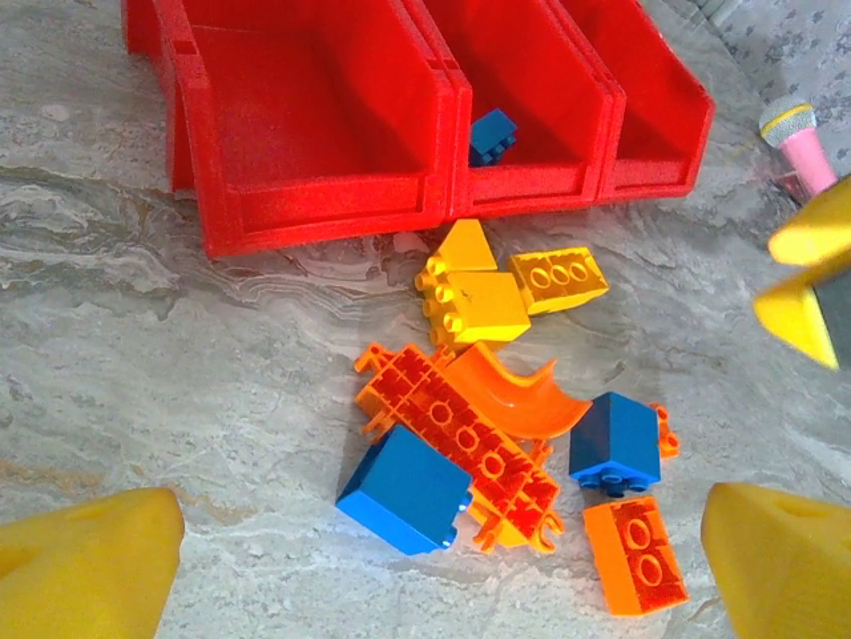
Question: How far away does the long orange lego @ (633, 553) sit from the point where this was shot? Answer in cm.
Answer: 24.4 centimeters.

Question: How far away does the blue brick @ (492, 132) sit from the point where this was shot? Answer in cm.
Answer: 32.3 centimeters.

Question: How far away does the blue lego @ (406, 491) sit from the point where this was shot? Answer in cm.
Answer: 19.7 centimeters.

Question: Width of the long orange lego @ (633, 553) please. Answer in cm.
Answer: 3.6 centimeters.

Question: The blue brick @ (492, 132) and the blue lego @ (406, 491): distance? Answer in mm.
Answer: 225 millimeters.

